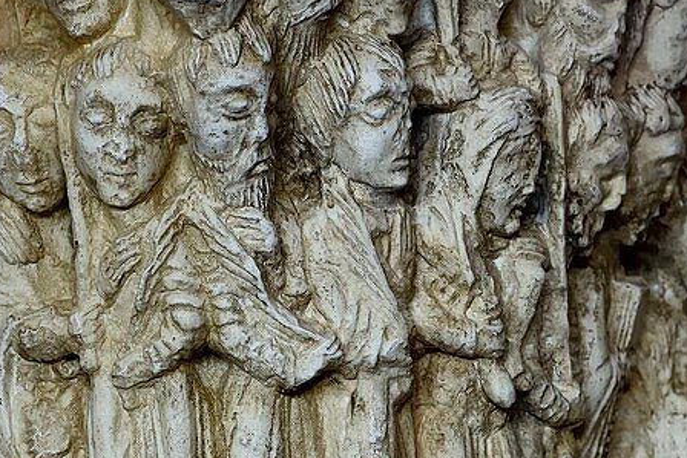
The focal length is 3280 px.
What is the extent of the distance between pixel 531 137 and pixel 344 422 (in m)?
0.38

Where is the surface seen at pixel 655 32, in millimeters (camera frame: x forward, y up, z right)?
(3774, 225, 358)

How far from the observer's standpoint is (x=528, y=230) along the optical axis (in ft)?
11.8

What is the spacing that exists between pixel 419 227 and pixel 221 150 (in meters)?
0.24

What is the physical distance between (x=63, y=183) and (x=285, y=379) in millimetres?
349

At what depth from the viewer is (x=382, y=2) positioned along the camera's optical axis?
3.54 metres

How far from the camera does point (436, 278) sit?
3.52m

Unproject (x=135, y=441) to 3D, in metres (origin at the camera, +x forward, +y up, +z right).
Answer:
(3.47, -0.23, -0.22)

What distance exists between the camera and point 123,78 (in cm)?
348

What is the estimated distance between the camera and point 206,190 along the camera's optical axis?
3470 millimetres

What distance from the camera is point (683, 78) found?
3.78 m

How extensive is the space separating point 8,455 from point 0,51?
1.50ft

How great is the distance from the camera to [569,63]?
12.0ft

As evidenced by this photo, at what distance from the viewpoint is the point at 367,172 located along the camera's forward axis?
3.49 metres

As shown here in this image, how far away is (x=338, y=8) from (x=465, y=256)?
11.8 inches

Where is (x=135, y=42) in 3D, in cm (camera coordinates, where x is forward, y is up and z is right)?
(351, 20, -22)

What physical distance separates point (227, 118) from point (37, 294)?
313 millimetres

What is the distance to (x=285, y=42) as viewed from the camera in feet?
11.5
